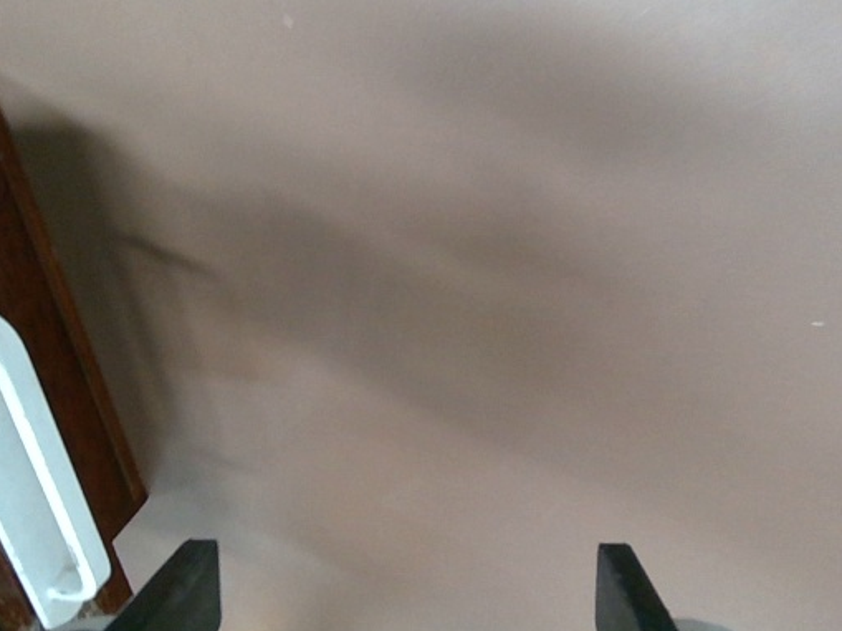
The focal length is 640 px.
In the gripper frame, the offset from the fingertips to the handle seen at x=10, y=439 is 8.5 inches left, 1.6 inches down and 6.5 inches forward.
